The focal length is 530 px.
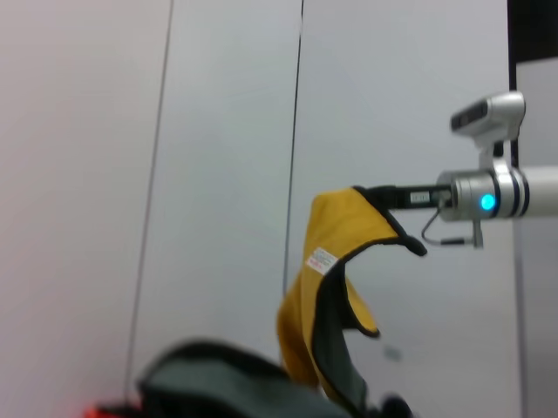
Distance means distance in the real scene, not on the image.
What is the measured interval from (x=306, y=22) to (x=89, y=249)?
0.646m

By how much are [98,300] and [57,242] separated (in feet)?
0.261

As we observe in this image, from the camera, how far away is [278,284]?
0.923 meters

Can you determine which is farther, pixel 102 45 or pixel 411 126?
pixel 411 126

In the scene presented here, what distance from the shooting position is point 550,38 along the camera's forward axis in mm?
2177

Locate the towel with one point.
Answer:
(326, 305)

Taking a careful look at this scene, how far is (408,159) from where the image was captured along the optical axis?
0.928m

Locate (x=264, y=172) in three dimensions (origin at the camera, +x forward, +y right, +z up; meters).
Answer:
(0.870, -0.014, 0.064)

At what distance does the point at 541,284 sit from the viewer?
1353mm

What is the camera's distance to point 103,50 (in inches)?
21.89

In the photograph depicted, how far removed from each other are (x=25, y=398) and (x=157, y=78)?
369 millimetres

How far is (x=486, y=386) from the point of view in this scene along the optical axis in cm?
85.1

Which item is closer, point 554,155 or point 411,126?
point 411,126

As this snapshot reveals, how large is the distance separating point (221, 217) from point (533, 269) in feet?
3.182

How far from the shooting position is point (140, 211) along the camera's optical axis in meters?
0.601

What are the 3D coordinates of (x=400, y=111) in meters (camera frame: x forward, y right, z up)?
(0.933, 0.223, 0.177)

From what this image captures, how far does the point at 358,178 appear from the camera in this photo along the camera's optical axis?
37.29 inches

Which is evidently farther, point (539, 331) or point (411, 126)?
point (539, 331)
